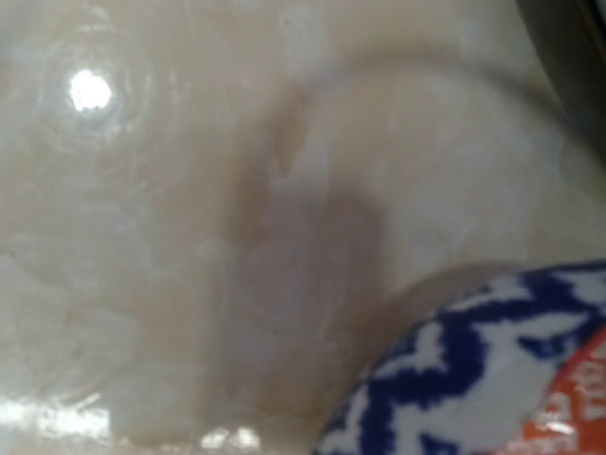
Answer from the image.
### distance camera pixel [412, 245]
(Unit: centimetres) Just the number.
12.5

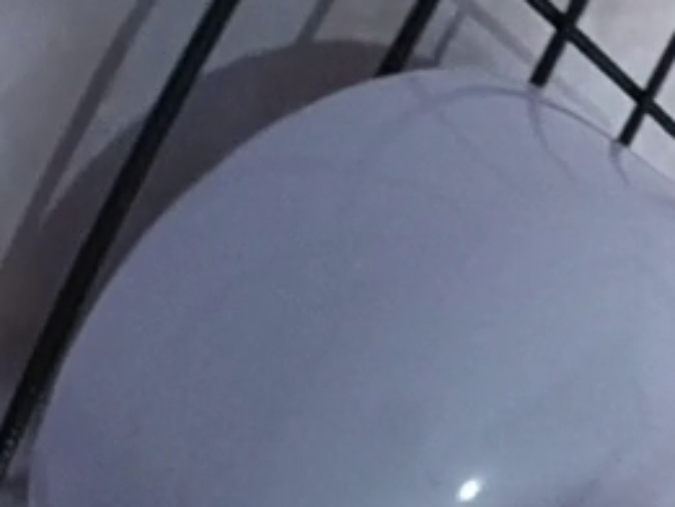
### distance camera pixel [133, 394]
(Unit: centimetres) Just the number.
9.5

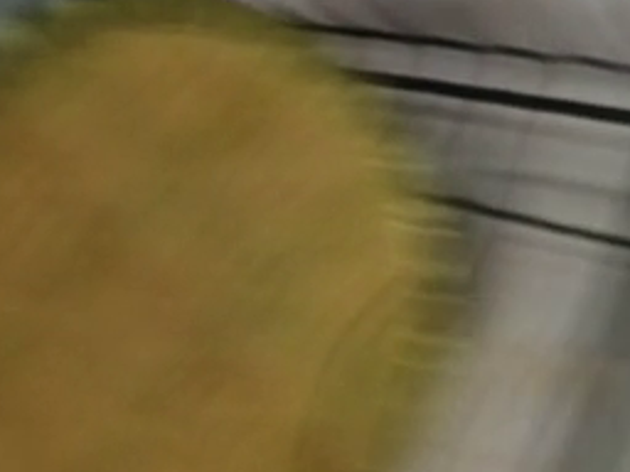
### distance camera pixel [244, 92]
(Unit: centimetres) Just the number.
34.8

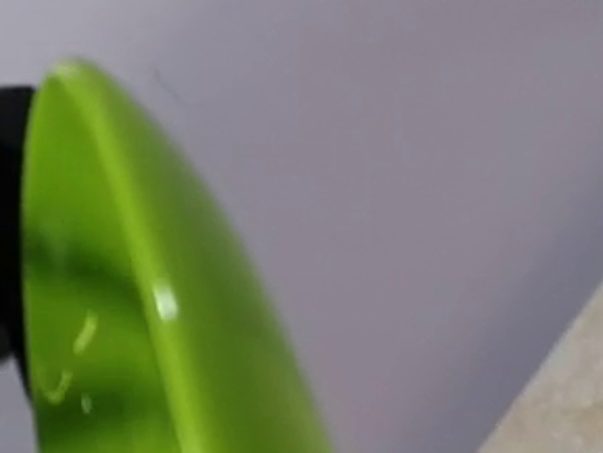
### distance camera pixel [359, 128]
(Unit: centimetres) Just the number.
67.4

